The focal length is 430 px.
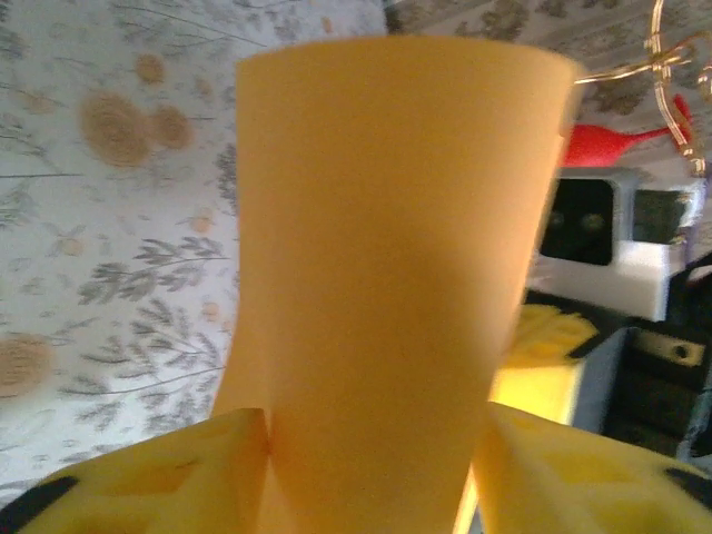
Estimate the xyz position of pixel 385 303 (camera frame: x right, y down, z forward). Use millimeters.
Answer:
(4, 6, 75)

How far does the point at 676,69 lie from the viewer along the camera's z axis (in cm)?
55.6

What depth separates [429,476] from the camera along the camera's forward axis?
0.087 metres

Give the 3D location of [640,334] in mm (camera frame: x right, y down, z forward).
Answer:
(122, 29, 187)

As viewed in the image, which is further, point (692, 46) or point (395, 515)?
point (692, 46)

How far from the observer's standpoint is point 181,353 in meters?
0.283

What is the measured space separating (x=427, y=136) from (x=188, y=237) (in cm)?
26.6

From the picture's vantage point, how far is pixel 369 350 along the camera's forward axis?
0.255ft

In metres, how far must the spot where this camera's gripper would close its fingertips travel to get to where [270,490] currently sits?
0.027

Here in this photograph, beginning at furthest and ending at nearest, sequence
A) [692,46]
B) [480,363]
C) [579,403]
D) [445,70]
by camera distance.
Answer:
[692,46] → [579,403] → [480,363] → [445,70]

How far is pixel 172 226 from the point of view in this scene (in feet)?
0.946

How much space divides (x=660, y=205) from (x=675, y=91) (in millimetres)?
510

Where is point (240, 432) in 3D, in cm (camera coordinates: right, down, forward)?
(-2.2, 3.0, 7.9)

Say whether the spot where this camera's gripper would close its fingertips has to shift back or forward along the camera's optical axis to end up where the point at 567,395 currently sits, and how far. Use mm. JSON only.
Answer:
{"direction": "forward", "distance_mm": 59}

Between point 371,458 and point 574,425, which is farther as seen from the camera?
point 574,425

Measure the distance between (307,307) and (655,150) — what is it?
2.174ft

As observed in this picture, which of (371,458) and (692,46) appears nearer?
(371,458)

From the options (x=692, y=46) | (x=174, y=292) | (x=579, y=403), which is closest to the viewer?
(x=579, y=403)

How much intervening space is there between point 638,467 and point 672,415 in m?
0.145

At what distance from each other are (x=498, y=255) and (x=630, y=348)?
15.2 cm

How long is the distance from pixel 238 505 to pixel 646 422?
17.9 centimetres

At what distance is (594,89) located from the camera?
0.604 metres

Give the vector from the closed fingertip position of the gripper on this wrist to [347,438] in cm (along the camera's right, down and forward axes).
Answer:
(-0.4, -0.1, -1.0)

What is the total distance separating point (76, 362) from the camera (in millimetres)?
227

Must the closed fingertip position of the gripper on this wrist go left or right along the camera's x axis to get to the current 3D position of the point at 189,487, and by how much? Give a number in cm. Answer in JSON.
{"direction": "left", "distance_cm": 2.6}

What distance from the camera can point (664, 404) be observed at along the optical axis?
0.177 metres

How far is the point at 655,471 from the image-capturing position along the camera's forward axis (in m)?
0.062
